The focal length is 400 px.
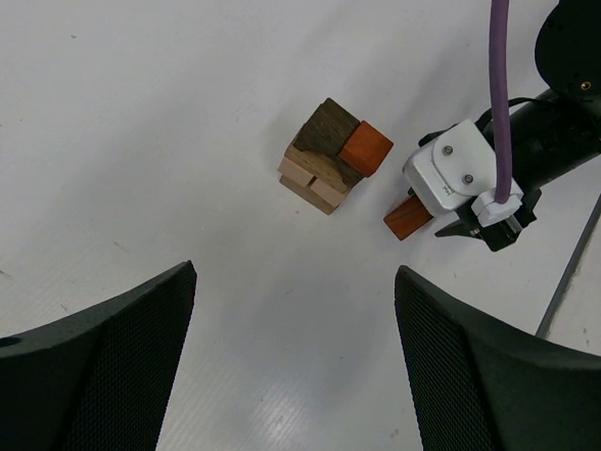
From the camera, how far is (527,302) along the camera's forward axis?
0.427 metres

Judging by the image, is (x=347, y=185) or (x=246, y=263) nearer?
(x=347, y=185)

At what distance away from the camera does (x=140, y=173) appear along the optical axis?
36.4 cm

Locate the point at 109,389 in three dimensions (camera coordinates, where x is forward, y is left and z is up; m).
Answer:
(0.089, 0.042, -0.036)

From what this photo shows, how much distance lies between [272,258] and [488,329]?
296mm

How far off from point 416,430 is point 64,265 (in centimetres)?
34.3

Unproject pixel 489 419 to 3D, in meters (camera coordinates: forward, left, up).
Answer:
(0.070, -0.033, -0.034)

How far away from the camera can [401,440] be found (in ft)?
1.188

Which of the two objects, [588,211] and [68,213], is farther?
[588,211]

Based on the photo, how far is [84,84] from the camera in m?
0.372

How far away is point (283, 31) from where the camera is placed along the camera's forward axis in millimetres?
436

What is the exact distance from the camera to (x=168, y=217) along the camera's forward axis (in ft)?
1.184

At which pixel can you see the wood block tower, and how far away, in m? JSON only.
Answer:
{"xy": [333, 155], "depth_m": 0.299}

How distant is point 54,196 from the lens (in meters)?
0.343

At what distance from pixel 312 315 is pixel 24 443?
1.026 feet

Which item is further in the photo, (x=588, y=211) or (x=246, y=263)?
(x=588, y=211)

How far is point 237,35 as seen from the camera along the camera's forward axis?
1.384 feet

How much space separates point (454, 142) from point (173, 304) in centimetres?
18.5
